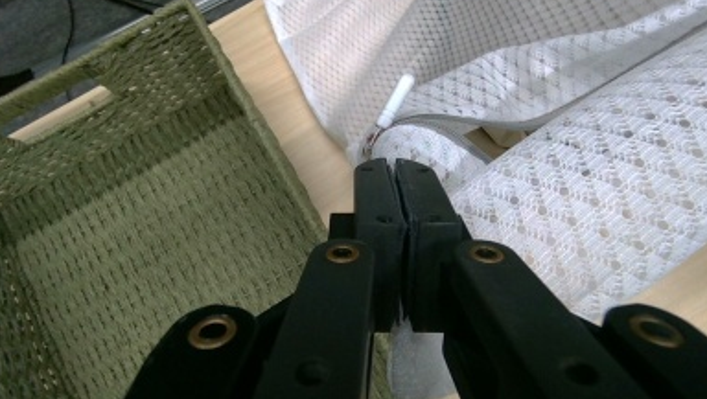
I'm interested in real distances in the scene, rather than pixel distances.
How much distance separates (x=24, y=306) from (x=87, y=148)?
0.475ft

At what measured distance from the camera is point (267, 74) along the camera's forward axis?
0.39m

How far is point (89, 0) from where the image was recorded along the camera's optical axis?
1.18 metres

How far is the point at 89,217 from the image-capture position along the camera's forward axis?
0.37 meters

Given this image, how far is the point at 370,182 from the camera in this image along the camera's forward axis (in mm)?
111

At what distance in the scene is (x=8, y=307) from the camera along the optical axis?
333 millimetres

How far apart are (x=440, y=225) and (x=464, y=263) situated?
1.4cm

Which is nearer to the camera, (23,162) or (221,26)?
(23,162)

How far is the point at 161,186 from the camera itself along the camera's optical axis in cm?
37.0

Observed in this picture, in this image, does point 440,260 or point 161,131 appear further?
point 161,131

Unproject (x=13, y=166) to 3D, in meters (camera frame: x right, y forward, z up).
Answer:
(-0.279, 0.334, 0.027)

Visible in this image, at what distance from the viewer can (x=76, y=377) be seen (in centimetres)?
34.4

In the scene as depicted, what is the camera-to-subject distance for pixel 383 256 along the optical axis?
87mm

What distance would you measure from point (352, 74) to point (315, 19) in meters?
0.07

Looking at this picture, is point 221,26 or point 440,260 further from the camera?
point 221,26

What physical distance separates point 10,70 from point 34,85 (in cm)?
119.9

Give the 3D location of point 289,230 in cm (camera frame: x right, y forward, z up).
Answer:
(-5.5, 35.4, -2.7)
